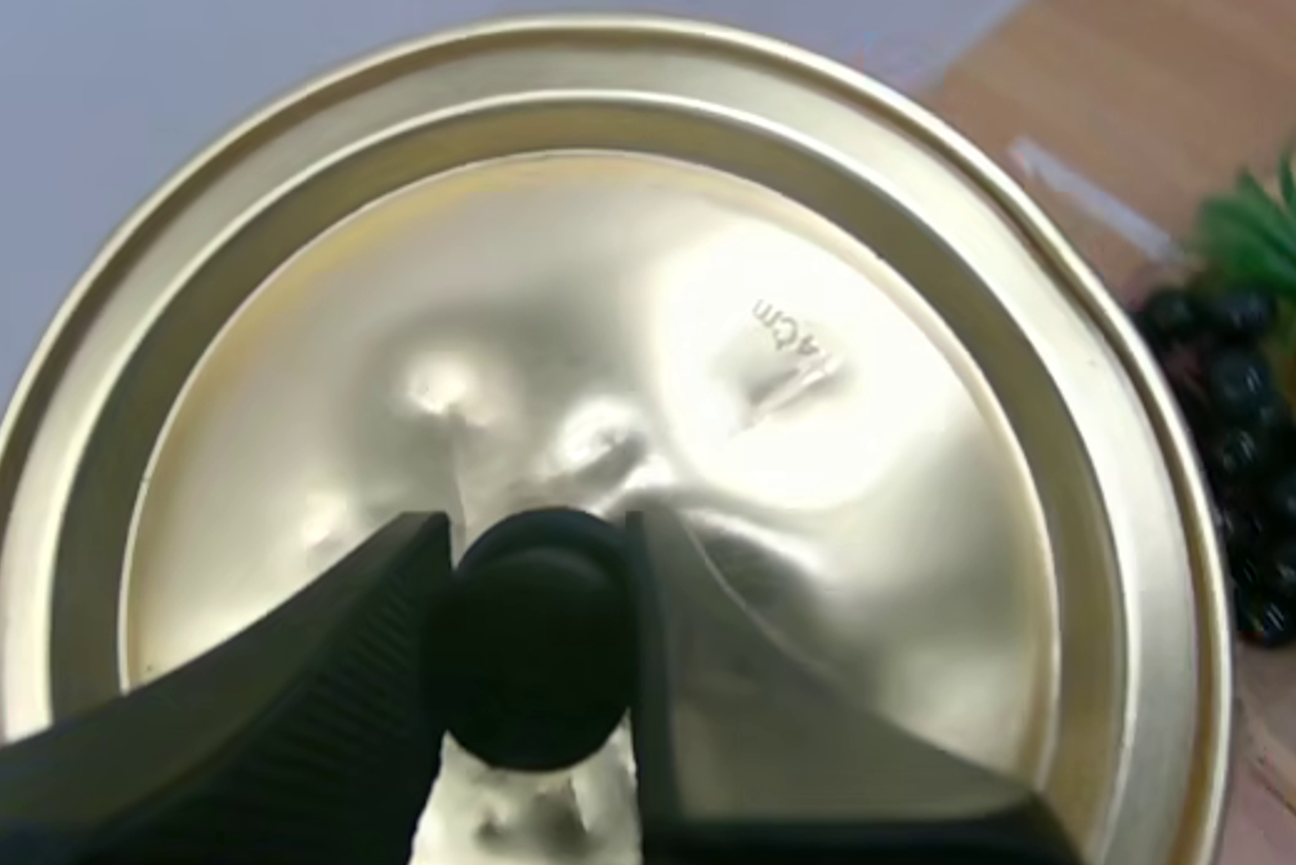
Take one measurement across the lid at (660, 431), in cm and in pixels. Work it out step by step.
True size ≈ 17.0 cm
Endpoints: (40, 351), (1201, 502)
Apparent size = √((1201 − 40)² + (502 − 351)²) = 1171 px
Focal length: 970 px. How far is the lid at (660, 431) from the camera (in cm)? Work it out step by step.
Depth = focal length × true size ÷ apparent size = 970 × 17.0 ÷ 1171 = 14.1 cm
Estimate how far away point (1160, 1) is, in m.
0.417
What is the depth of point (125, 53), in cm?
23.5
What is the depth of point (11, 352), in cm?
27.4
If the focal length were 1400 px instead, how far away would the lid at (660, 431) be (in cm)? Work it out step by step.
Depth = focal length × true size ÷ apparent size = 1400 × 17.0 ÷ 1171 = 20.3 cm
